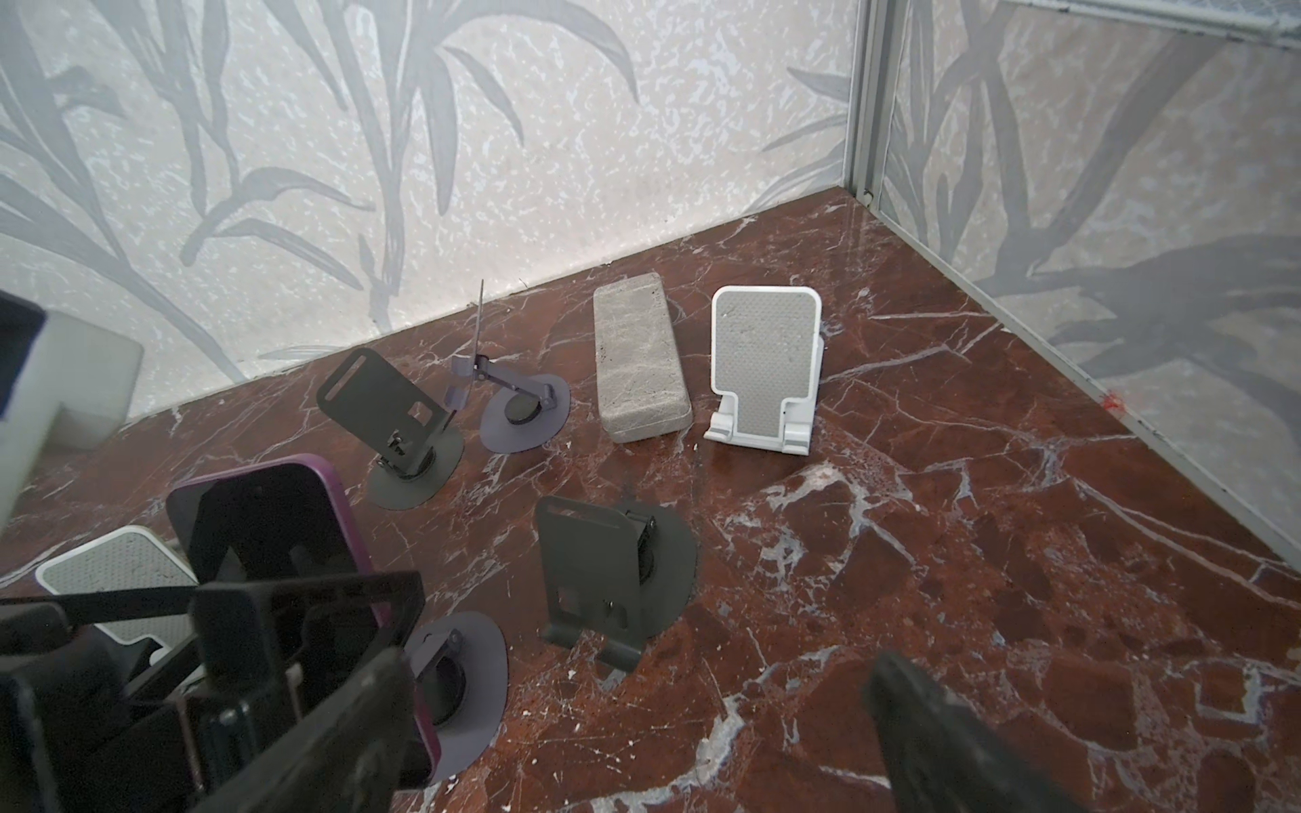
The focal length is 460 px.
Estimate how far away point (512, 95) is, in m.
0.450
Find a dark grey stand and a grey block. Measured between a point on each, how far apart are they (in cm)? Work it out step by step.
Dark grey stand: pixel (368, 396), depth ≈ 33.2 cm
Grey block: pixel (644, 402), depth ≈ 33.1 cm
Offset across the image ≈ 20.0 cm
Depth offset = 33.2 − 33.1 = 0.1 cm
Total distance = √(offset across the image² + depth offset²) = √(20.0² + 0.1²) = 20.0 cm
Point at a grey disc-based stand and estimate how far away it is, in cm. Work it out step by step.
Position in the image: (616, 554)
Edge pixels: (607, 664), (618, 505)
Size in the image = √((618 − 607)² + (664 − 505)²) = 159 px
Physical size ≈ 8.5 cm
Distance from the camera = focal length × physical size ÷ size in the image = 460 × 8.5 ÷ 159 = 24.6 cm
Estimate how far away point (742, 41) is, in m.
0.453
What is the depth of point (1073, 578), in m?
0.231
